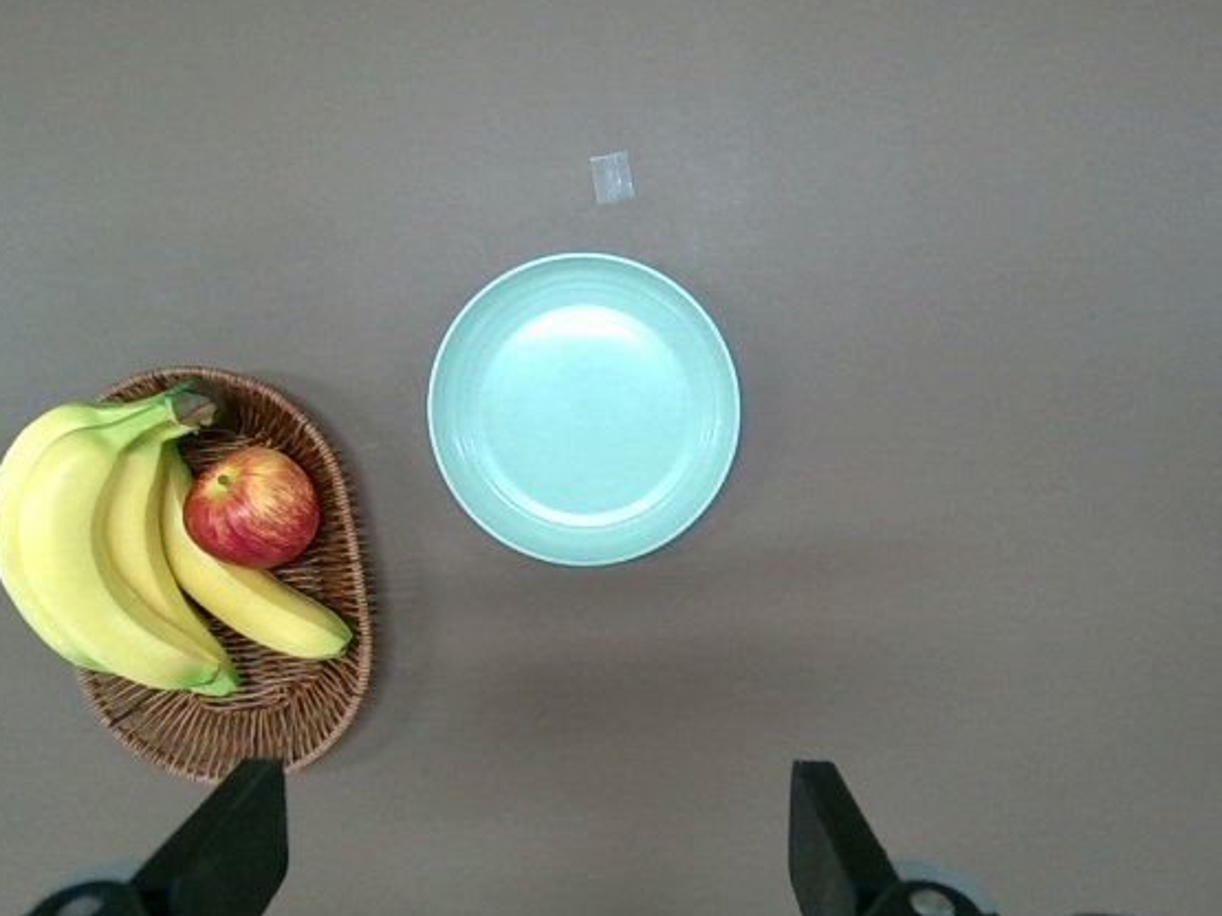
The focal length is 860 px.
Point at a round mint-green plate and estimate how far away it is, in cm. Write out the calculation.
Position in the image: (584, 386)
Edge pixels: (428, 409), (738, 409)
Size in pixels = 738 - 428 = 310 px
Actual size ≈ 19.8 cm
Depth = focal length × actual size / size in pixels = 860 × 19.8 / 310 = 54.9 cm
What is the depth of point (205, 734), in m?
0.581
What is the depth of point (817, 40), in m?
0.534
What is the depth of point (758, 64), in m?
0.538
